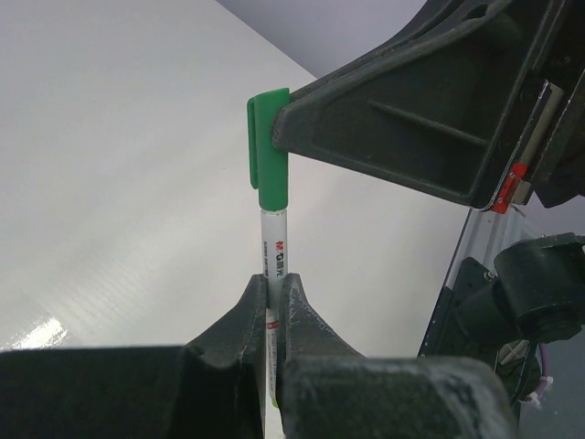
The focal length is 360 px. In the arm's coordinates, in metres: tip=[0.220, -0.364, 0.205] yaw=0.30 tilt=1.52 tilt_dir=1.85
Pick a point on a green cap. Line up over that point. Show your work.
Green cap: at (269, 162)
Where the gripper would land: (277, 282)
Error right in the image ≈ -0.018 m
Error up in the image ≈ 0.018 m
Image right, in the arm's axes = (cos(yaw), sin(yaw)) = (cos(0.30), sin(0.30)) = (0.955, 0.296)
Image up, in the arm's axes = (-sin(yaw), cos(yaw)) = (-0.296, 0.955)
Move = error right × image right + error up × image up = -0.018 × (0.955, 0.296) + 0.018 × (-0.296, 0.955) = (-0.023, 0.012) m
Goal = tip + move = (0.220, -0.364) + (-0.023, 0.012) = (0.197, -0.352) m
Distance to move = √((-0.023)² + 0.012²) = 0.026 m
Lined up before the move (within 0.02 m)? 0.026 ≥ 0.02, so no
